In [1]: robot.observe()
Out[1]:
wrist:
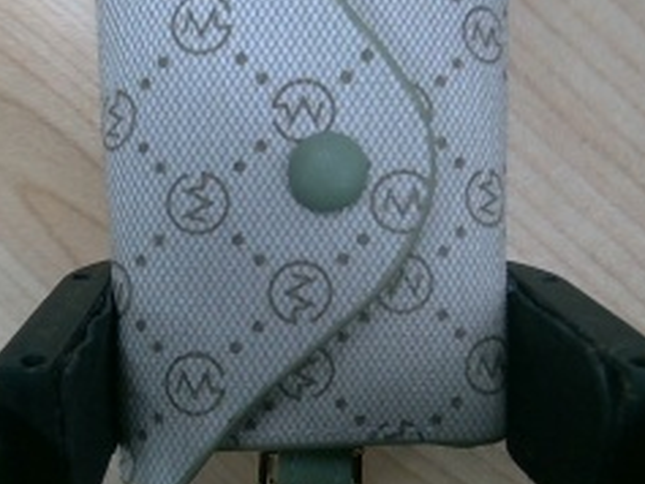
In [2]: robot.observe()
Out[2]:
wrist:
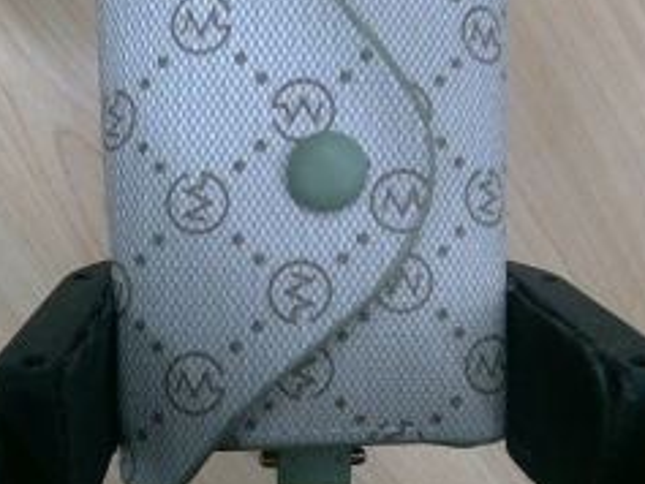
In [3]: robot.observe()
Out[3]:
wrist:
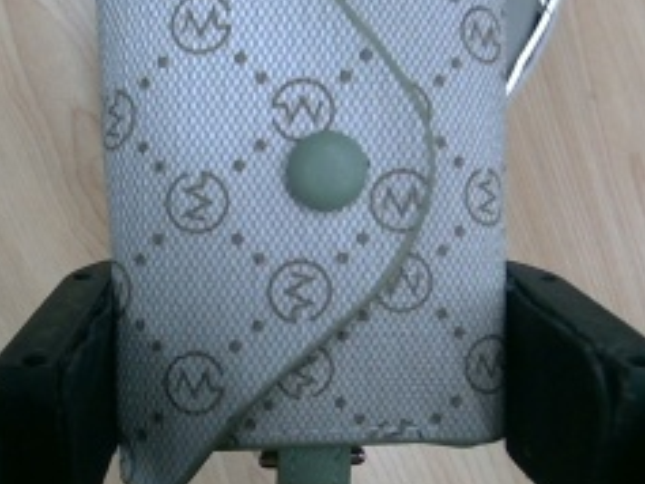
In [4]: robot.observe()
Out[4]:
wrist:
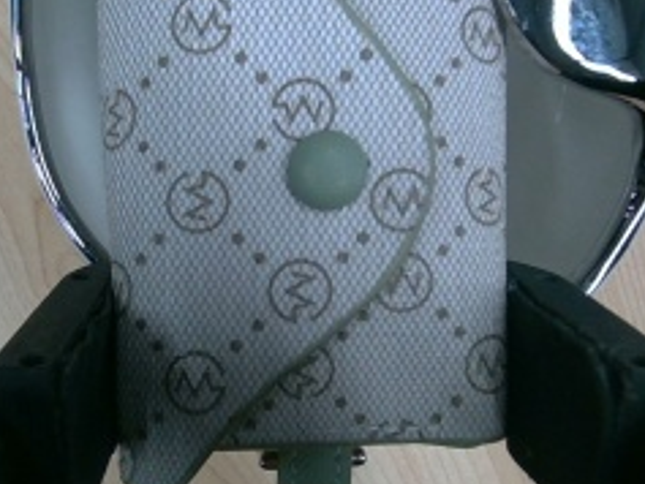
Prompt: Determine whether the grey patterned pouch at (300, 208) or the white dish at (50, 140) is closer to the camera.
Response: the grey patterned pouch

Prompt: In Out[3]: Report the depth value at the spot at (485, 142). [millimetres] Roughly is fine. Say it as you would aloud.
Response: seventy-nine millimetres

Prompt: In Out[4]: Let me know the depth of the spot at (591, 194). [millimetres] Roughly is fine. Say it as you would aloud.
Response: one hundred eleven millimetres

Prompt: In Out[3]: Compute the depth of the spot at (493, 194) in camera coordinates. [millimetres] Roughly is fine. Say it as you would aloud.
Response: eighty millimetres

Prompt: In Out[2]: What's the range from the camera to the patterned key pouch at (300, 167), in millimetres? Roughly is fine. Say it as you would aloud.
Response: seventy millimetres

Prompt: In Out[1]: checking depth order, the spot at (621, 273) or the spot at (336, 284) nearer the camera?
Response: the spot at (336, 284)

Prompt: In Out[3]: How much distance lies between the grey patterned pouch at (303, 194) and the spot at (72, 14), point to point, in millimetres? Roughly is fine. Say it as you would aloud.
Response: one hundred ninety-six millimetres

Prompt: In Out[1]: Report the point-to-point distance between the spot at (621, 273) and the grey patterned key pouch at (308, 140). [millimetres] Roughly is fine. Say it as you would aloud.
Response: eighty-two millimetres

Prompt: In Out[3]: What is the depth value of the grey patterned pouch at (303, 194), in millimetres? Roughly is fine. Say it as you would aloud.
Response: seventy-one millimetres

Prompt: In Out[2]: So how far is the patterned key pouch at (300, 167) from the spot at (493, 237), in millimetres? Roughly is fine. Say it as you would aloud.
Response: twenty-eight millimetres

